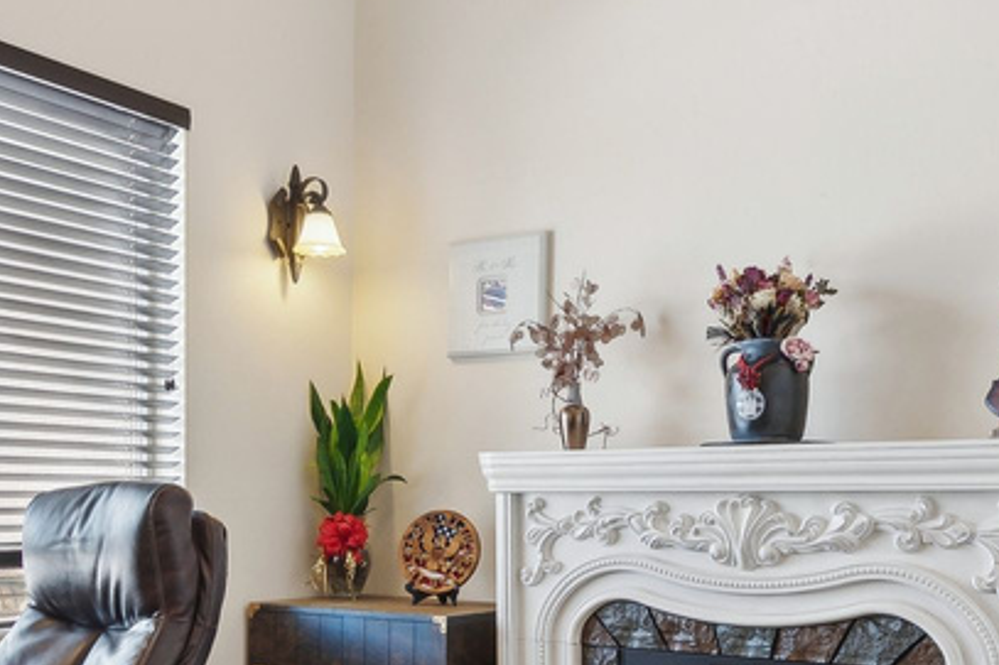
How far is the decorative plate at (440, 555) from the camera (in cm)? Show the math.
Edges: (440, 509), (440, 600)
Real span ≈ 28.5 cm
Span in pixels = 600 - 509 = 91 px
Focal length ≈ 1150 px
Distance from the camera = focal length · real span / span in pixels = 1150 · 28.5 / 91 = 360.2 cm
